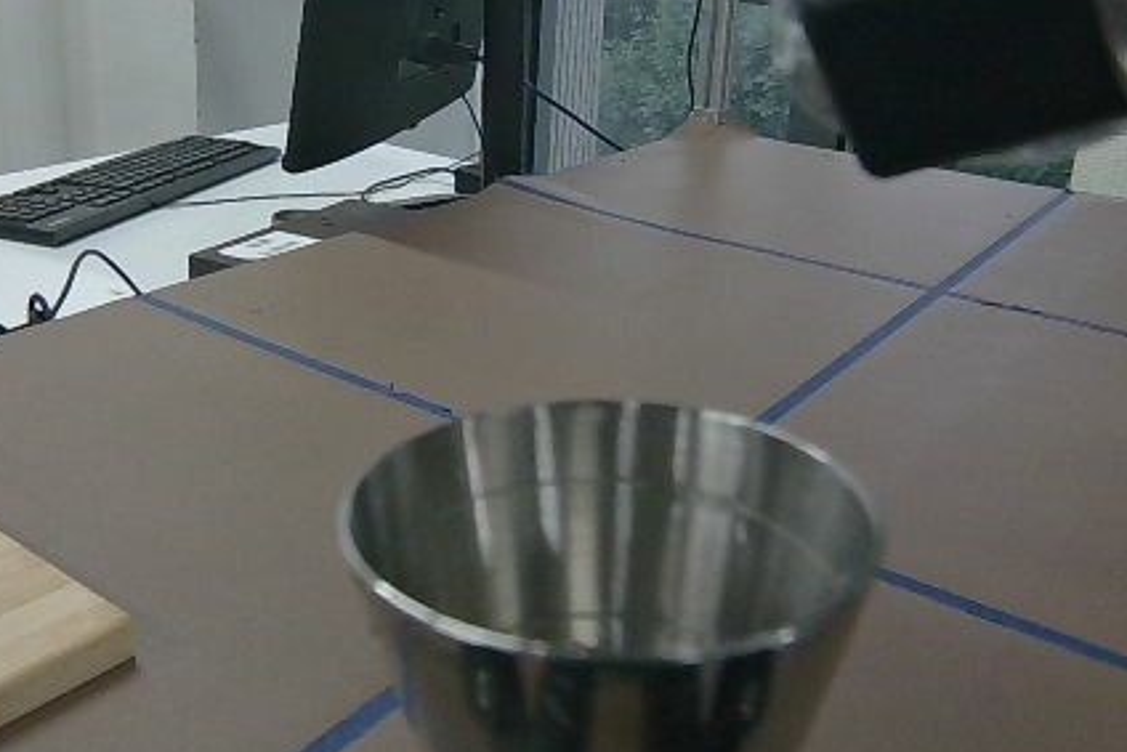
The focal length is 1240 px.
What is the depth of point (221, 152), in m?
1.56
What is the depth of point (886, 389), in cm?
72.0
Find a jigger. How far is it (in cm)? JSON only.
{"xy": [612, 585], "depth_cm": 13.5}
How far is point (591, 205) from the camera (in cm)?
107.6
